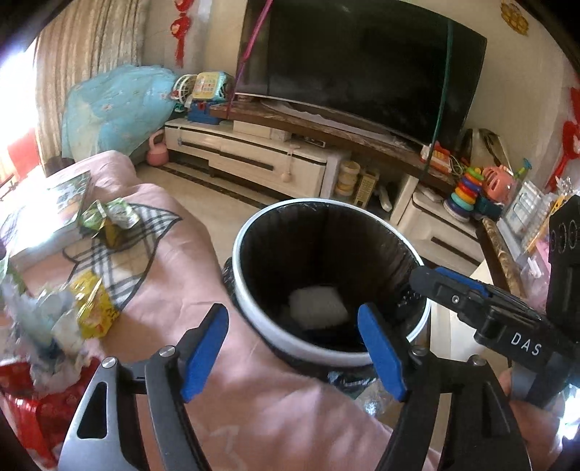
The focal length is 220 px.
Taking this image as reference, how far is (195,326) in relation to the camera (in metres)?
0.14

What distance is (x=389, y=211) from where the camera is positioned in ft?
3.17

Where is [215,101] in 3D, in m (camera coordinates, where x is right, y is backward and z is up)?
(-0.417, -1.006, 0.799)

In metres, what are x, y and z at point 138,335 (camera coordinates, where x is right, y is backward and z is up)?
(-0.116, -0.132, -0.068)

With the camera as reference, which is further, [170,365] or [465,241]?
[465,241]

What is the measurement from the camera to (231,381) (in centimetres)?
12.0

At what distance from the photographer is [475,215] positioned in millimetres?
726

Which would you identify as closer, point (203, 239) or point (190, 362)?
point (190, 362)

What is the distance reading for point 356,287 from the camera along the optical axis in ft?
0.89

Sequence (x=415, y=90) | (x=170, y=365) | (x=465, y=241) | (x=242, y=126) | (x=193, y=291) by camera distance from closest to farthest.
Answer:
(x=170, y=365)
(x=193, y=291)
(x=415, y=90)
(x=465, y=241)
(x=242, y=126)

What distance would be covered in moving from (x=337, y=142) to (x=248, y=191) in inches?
20.66

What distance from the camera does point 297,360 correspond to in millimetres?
140

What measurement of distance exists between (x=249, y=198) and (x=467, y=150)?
3.704 feet

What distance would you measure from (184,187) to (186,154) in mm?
269

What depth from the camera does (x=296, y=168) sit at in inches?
35.90

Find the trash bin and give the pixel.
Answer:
(328, 348)

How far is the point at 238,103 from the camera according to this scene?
0.98 metres

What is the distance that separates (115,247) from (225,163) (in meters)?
0.99
